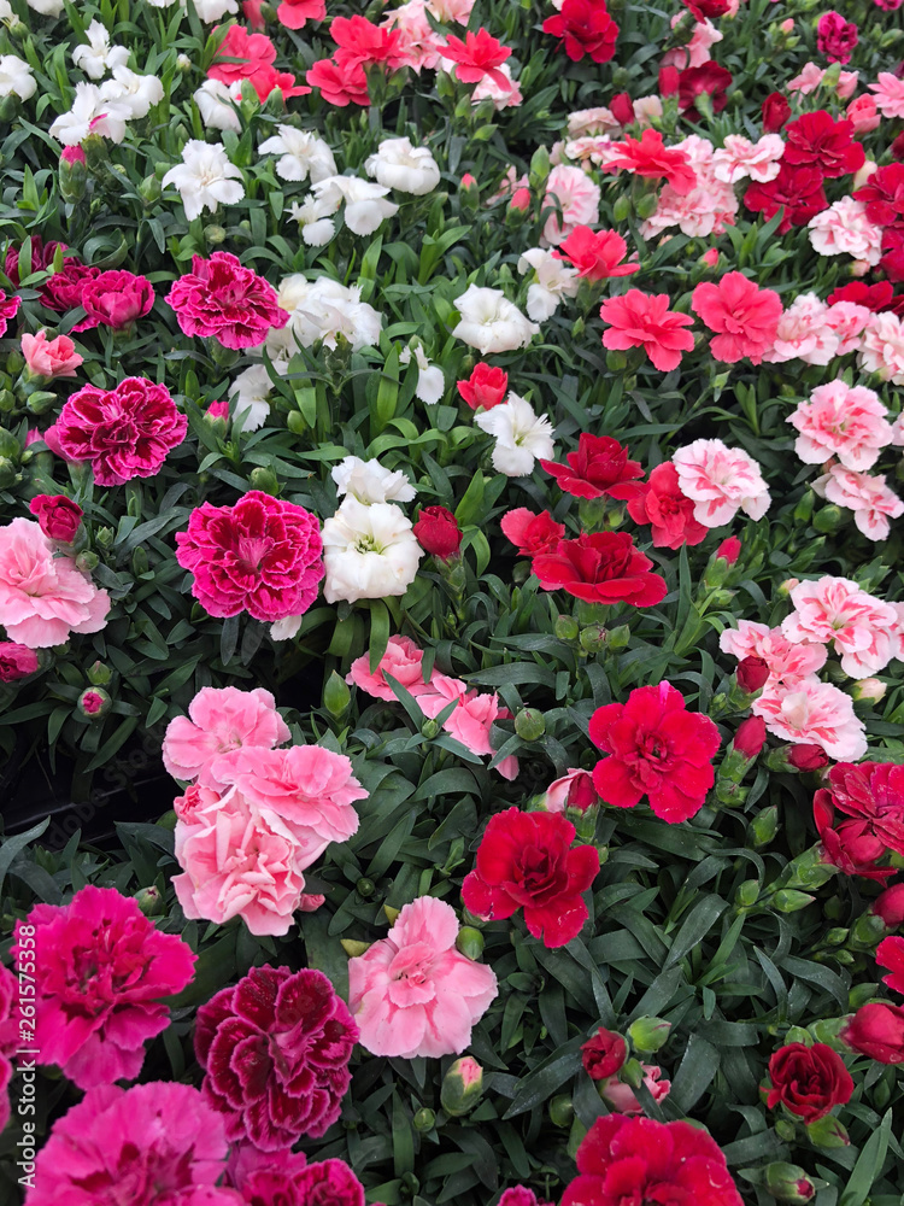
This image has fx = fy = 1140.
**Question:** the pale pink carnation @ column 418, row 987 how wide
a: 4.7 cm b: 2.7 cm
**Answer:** a

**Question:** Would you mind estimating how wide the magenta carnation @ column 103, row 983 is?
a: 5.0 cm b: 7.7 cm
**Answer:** a

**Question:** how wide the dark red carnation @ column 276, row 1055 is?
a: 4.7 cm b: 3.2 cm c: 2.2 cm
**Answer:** a

